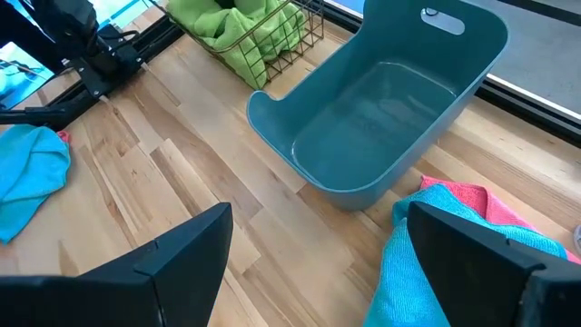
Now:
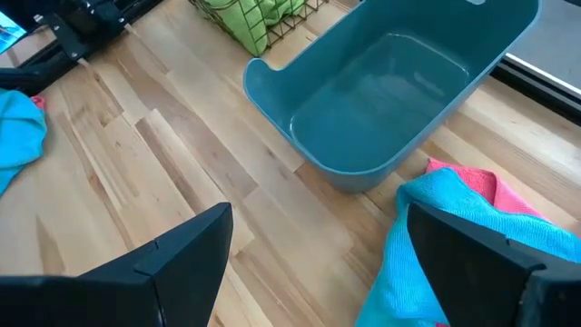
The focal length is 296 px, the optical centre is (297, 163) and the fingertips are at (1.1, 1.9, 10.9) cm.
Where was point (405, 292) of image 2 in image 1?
[402, 303]
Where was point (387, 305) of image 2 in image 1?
[385, 316]
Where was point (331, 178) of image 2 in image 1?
[330, 197]
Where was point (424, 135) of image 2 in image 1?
[415, 151]
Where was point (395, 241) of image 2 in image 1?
[391, 253]
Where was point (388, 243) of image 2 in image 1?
[385, 257]
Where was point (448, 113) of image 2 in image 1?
[436, 129]
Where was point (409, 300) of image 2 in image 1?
[406, 311]
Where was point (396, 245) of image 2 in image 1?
[392, 258]
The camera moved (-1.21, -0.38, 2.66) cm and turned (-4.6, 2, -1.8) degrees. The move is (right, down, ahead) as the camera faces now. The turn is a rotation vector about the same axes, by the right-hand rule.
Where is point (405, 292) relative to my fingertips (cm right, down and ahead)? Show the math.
In image 1: (402, 303)
Lens distortion: small
Without the rotation = (402, 303) rotated by (4.6, -2, 1.8) degrees = (383, 276)
Shift in x = 383 - 405 = -22 px
Pixels from centre = 383 - 297 = 86 px
Depth = (focal length * move right - pixels from centre * move ahead) / shift = (296 * (-1.21) - 86 * 2.66) / (-22) = (-358.16 - 228.76) / (-22) = -586.92 / (-22) = 26.7 cm
Right of the camera ≈ 9.9 cm
Down from the camera ≈ 11.8 cm
From the fingertips = (right, down, depth) - fingertips = (9.9, 11.8, 26.7) - (1.1, 1.9, 10.9) = (8.8, 9.9, 15.8) cm
Would the fingertips close on that exact spot? no
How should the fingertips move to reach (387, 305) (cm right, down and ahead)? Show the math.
In image 1: (385, 316)
Lens distortion: small
Without the rotation = (385, 316) rotated by (4.6, -2, 1.8) degrees = (367, 288)
Shift in x = 367 - 387 = -20 px
Pixels from centre = 367 - 297 = 70 px
Depth = (focal length * move right - pixels from centre * move ahead) / shift = (296 * (-1.21) - 70 * 2.66) / (-20) = (-358.16 - 186.2) / (-20) = -544.36 / (-20) = 27.2 cm
Right of the camera ≈ 8.3 cm
Down from the camera ≈ 13.2 cm
From the fingertips = (right, down, depth) - fingertips = (8.3, 13.2, 27.2) - (1.1, 1.9, 10.9) = (7.2, 11.3, 16.3) cm
Would the fingertips close on that exact spot? no
